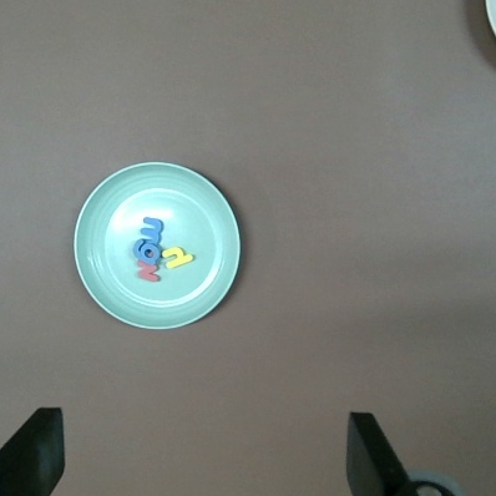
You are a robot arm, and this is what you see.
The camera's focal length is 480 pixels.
The green plate — how wide is it in reality in inches? Answer in a sentence.

The real width of the green plate is roughly 7.8 inches.

Checking: how far is the green plate from my camera right now in inches? Answer in a sentence.

In camera coordinates, the green plate has a depth of 23.2 inches.

